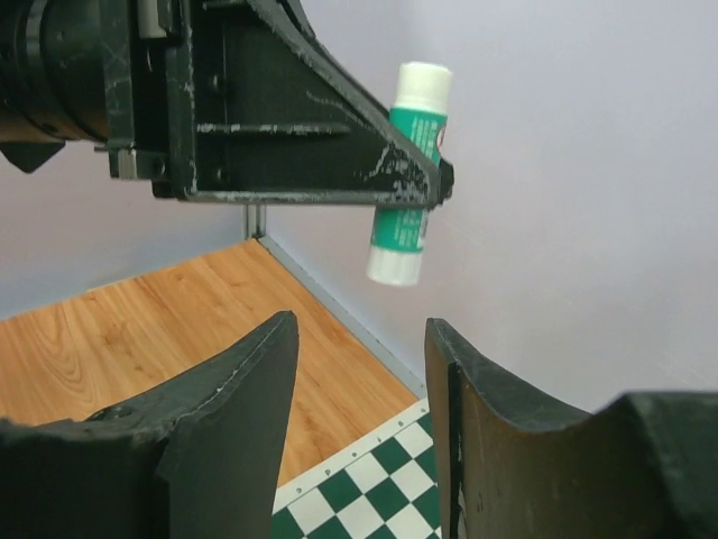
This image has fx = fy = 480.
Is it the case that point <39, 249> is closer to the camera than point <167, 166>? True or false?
False.
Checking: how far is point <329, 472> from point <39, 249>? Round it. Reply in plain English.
I get 52 cm.
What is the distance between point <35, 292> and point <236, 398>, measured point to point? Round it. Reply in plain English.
Close to 79 cm.
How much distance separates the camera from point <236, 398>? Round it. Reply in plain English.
Looks like 9 cm.
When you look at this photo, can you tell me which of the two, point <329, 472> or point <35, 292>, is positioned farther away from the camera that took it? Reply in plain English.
point <35, 292>
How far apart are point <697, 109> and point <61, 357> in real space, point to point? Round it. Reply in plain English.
I'd say 72 cm.
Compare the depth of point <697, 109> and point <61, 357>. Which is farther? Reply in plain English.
That would be point <61, 357>.
